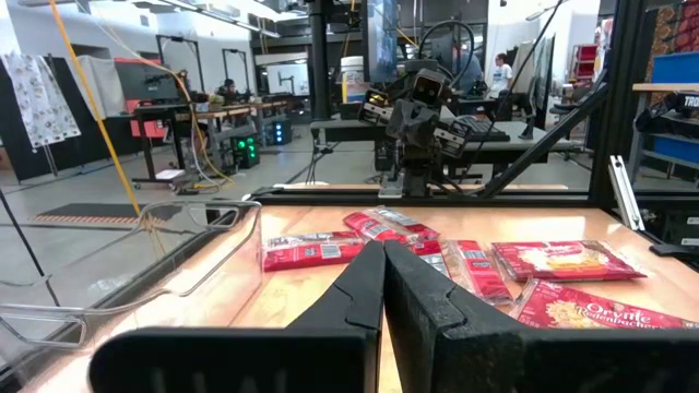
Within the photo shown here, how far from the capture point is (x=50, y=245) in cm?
277.5

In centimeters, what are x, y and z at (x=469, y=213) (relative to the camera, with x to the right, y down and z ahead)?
(23.1, 2.7, 70.0)

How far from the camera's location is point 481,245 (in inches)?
22.13

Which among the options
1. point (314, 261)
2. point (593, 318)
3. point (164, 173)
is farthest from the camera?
point (164, 173)

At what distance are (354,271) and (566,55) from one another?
6.084 meters

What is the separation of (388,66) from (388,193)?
2.370 feet

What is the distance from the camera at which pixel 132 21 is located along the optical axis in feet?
15.441

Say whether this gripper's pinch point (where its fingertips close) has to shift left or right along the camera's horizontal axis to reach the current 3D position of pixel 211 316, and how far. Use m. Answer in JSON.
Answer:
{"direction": "left", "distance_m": 0.176}

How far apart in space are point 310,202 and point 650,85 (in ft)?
10.764

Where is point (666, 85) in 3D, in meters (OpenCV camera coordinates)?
(2.362, -0.859, 2.628)

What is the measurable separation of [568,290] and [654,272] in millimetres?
162

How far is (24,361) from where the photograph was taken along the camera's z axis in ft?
1.077

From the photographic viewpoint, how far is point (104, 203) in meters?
3.714

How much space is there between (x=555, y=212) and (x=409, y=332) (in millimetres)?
717

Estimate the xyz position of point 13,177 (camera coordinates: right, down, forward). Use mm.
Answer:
(-4572, -306, 4727)

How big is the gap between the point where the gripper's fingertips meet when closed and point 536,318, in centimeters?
32.4

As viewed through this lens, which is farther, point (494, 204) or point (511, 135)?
point (511, 135)

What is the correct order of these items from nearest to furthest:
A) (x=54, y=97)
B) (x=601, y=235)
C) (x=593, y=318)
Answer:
(x=593, y=318) → (x=601, y=235) → (x=54, y=97)

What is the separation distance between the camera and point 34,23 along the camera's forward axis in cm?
475.4

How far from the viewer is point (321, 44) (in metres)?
1.095

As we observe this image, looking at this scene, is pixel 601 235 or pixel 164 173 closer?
pixel 601 235

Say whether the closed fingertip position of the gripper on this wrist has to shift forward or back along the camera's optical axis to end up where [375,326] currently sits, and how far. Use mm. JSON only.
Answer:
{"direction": "back", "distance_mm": 51}

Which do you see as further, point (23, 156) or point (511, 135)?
point (23, 156)

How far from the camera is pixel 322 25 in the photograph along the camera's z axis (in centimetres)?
108.0

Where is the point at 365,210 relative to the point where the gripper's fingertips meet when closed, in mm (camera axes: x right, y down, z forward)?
(17, 2, 638)

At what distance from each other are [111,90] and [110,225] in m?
2.306

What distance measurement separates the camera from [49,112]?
4913mm
